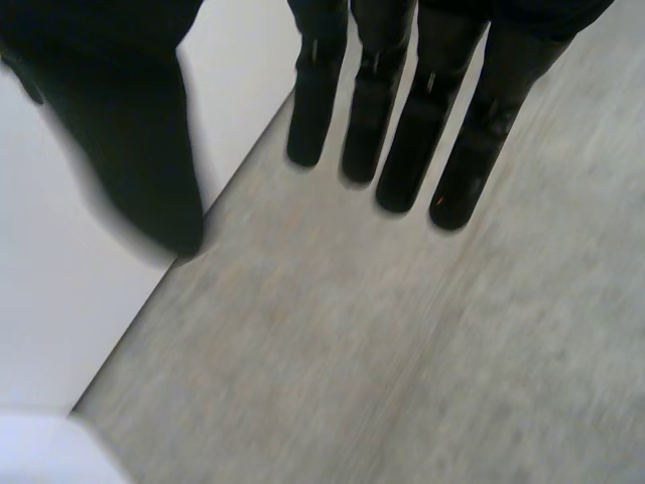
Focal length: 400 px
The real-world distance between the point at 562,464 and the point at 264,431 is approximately 45.0cm.
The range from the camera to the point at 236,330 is 79.3cm.
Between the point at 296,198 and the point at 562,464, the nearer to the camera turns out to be the point at 562,464.
